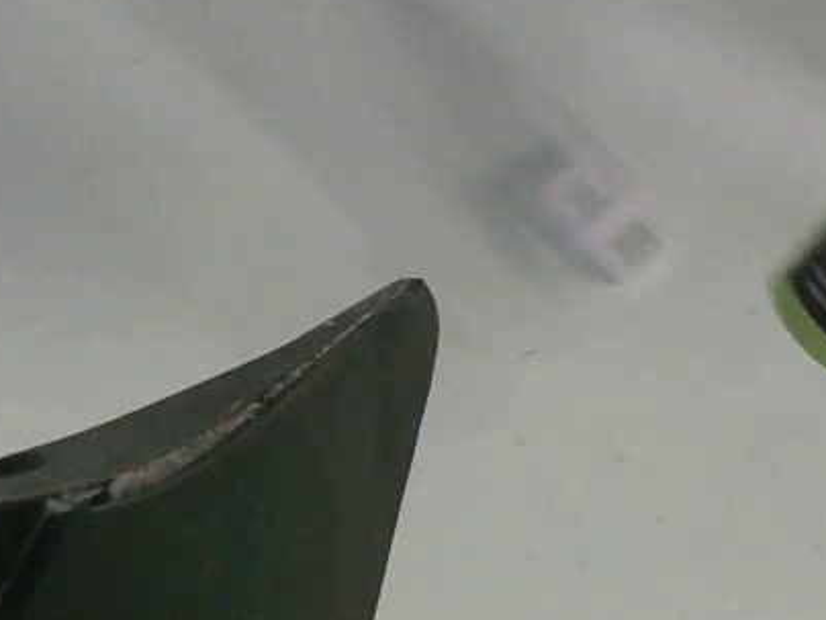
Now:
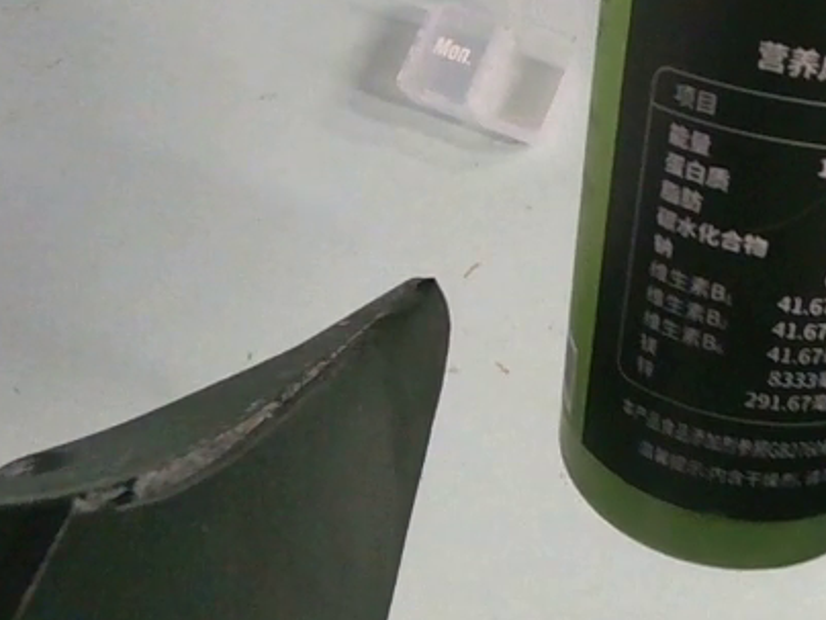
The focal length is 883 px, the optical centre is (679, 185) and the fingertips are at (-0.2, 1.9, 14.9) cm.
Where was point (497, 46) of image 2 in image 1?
[621, 208]
